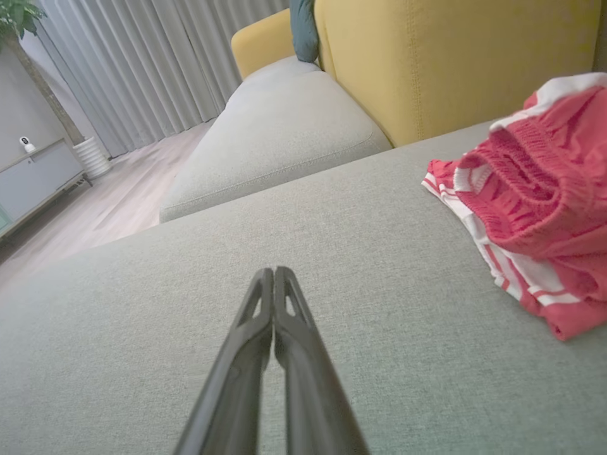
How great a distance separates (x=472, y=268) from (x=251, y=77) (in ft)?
7.912

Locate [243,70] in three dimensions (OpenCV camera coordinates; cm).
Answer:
(-51.3, -133.6, 271.1)

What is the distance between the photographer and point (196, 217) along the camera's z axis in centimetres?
49.3

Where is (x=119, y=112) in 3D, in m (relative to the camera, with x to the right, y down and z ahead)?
(-2.198, -1.386, 3.598)

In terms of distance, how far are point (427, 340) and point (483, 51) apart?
50.1 cm

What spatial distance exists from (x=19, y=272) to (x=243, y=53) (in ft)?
7.491

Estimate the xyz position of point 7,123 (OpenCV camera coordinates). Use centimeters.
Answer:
(-261.1, -93.7, 249.7)

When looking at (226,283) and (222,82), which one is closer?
(226,283)

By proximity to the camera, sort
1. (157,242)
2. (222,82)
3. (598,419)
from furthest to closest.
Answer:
(222,82) → (157,242) → (598,419)

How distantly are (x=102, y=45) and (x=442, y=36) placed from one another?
3.989 metres

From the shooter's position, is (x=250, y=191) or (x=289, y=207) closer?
(x=289, y=207)

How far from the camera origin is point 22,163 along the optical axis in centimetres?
219.5

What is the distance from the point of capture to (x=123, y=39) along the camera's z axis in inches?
127.42

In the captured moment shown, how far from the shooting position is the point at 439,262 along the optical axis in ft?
0.825

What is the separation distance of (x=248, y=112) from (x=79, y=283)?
869 millimetres

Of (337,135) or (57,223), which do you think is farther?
(57,223)

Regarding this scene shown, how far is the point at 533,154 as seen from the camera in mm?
208

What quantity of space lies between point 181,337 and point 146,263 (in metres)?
0.172

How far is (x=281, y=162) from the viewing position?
0.672 m

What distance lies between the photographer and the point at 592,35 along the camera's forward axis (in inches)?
20.29

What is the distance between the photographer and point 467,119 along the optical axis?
569 mm

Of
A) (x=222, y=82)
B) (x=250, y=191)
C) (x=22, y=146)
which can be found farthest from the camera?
(x=222, y=82)

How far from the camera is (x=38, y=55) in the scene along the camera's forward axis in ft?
10.057
